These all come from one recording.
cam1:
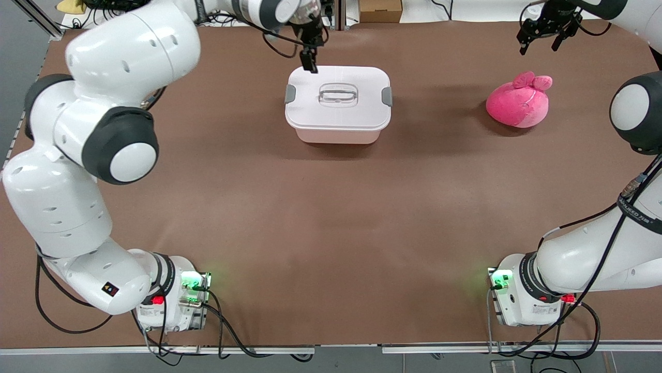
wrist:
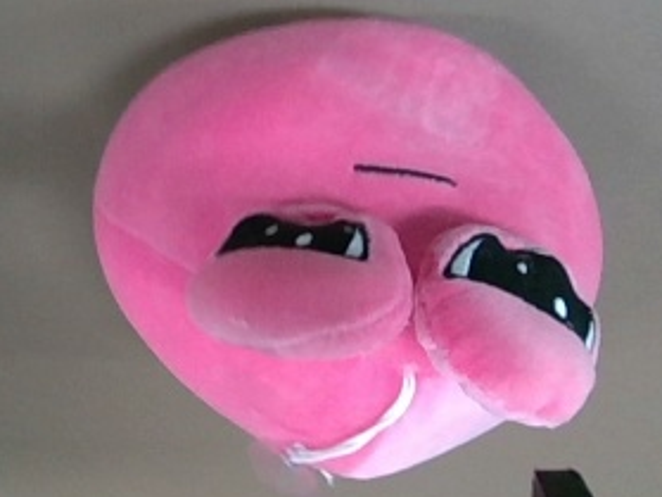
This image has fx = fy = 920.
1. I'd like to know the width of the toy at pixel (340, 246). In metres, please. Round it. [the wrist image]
around 0.17 meters
